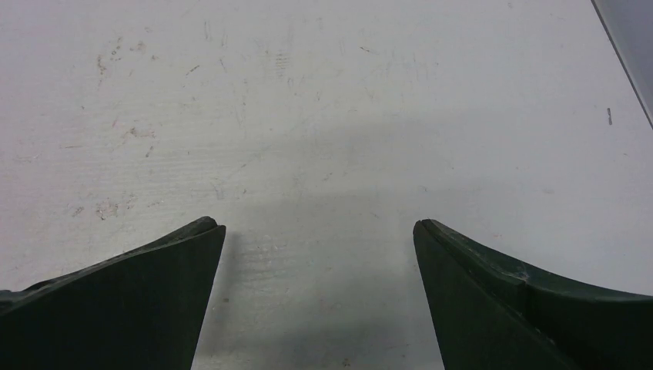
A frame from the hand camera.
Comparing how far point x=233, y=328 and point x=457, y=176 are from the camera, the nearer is point x=233, y=328.
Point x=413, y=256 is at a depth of 17.4 centimeters.
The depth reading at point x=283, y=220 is 17.4 centimeters.
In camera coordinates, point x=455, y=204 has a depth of 18.5 centimeters.
